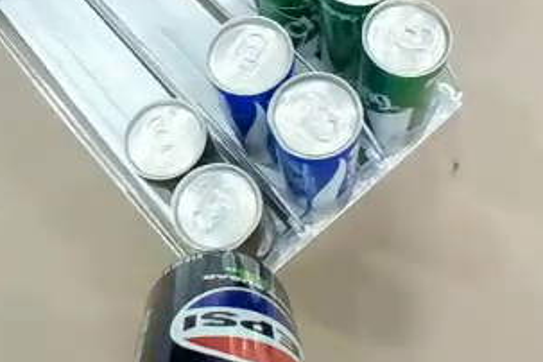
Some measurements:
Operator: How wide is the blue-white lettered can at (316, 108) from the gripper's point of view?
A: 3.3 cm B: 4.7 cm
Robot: B
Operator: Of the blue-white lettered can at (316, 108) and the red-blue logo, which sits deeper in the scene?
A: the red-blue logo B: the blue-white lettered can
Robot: B
